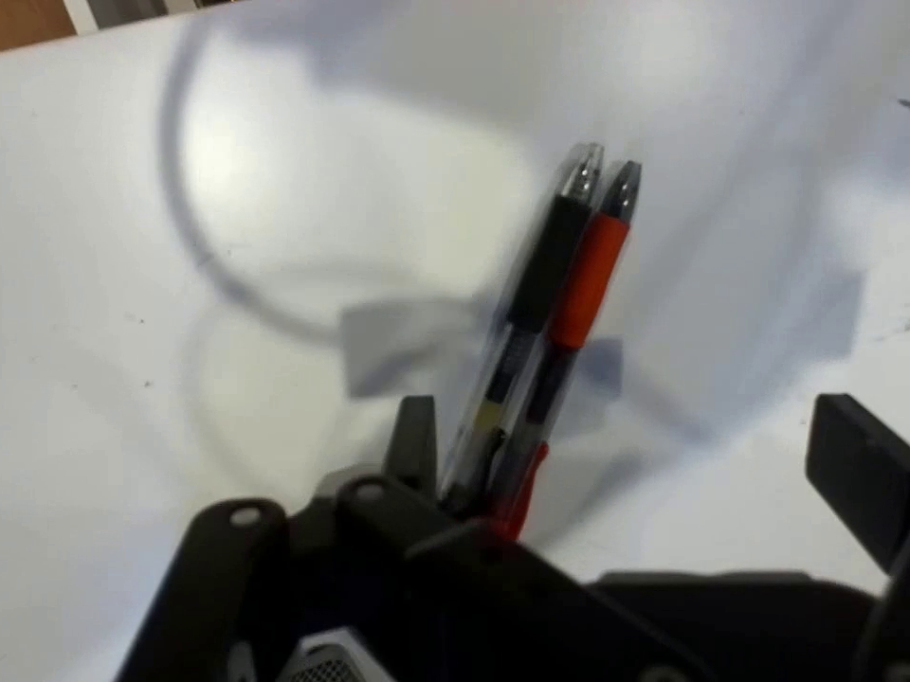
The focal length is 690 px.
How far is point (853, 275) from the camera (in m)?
0.225
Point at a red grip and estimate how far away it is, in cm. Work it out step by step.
Pixel: (607, 230)
Opposite edges: (563, 345), (612, 217)
Span in the image = sqrt((612 - 563)^2 + (345 - 217)^2) = 137 px
Actual span ≈ 3.9 cm
Depth = focal length * actual span / span in the image = 690 * 3.9 / 137 = 19.6 cm
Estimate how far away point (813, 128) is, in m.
0.206
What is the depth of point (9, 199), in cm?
17.7
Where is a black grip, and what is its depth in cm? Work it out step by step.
Pixel: (552, 254)
Opposite edges: (522, 329), (574, 201)
Span in the image = sqrt((574 - 522)^2 + (329 - 201)^2) = 138 px
Actual span ≈ 3.9 cm
Depth = focal length * actual span / span in the image = 690 * 3.9 / 138 = 19.5 cm
